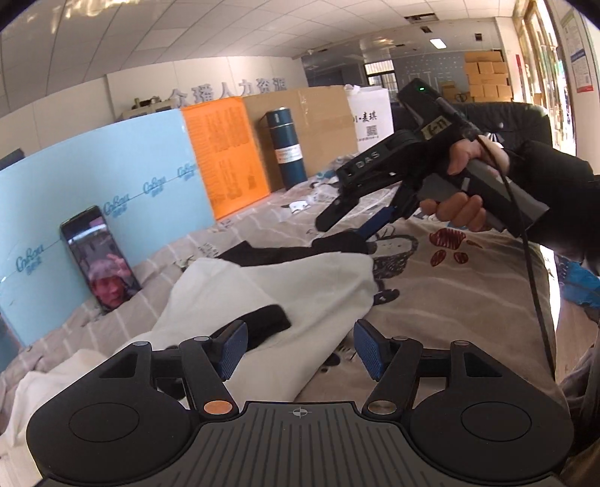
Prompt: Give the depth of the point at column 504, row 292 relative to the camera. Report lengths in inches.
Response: 7 in

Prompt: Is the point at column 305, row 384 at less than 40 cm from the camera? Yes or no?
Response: Yes

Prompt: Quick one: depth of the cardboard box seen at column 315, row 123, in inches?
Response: 31 in

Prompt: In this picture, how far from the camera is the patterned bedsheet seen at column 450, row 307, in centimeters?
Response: 19 cm

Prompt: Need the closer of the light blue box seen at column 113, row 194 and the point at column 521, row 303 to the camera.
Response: The point at column 521, row 303

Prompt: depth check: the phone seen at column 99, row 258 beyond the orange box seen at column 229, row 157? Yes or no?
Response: No

